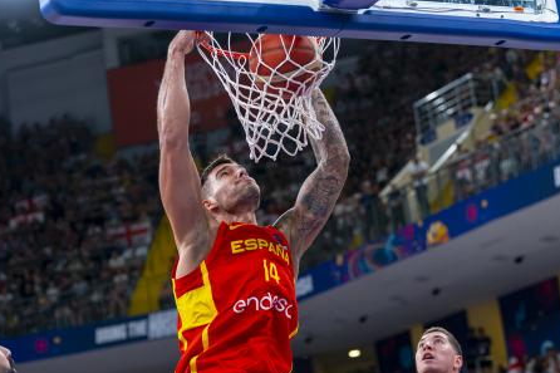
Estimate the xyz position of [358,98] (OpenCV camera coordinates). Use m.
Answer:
(1.75, -1.96, 28.76)

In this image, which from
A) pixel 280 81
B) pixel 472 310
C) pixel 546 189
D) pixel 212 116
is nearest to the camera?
pixel 280 81

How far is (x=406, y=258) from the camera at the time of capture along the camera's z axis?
843 inches

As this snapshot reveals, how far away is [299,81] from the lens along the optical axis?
622 cm

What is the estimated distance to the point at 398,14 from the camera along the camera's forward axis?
563 cm

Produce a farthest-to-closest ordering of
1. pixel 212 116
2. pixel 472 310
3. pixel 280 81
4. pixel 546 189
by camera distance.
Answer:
pixel 212 116 > pixel 472 310 > pixel 546 189 > pixel 280 81

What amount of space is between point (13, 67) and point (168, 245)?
8452 millimetres

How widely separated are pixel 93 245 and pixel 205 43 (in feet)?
74.4

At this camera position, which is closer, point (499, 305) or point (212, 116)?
point (499, 305)

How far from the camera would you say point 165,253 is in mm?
28018

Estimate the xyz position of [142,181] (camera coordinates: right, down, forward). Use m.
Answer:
(-3.19, -0.12, 29.97)

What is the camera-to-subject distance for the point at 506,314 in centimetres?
2540

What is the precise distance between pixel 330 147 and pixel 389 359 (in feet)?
74.0

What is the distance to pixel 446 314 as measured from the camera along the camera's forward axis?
26.9 m

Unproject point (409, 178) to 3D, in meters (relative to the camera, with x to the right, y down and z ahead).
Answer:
(2.44, -0.14, 24.18)

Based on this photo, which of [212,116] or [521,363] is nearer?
[521,363]

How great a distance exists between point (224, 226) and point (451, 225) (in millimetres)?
15285

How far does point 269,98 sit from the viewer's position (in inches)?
258

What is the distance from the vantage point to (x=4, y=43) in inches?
1342

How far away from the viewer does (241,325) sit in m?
5.39

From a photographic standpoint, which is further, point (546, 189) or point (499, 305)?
point (499, 305)

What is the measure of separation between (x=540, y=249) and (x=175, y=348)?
8.19m

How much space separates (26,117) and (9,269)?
22.6 feet
